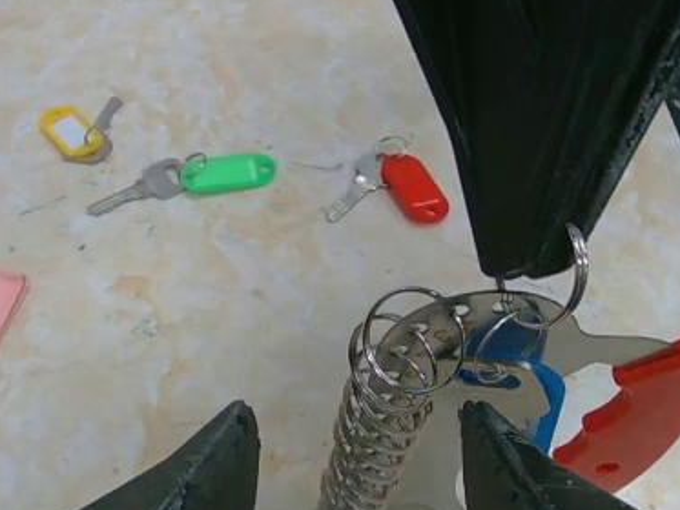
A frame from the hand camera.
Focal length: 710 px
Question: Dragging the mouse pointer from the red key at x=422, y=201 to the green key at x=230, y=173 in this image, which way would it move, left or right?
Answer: left

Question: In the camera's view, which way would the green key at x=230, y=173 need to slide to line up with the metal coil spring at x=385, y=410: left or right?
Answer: right

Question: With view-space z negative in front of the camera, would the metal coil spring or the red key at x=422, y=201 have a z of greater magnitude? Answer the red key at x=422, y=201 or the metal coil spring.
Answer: the red key

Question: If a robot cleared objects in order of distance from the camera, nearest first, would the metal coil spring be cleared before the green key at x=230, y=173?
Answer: yes

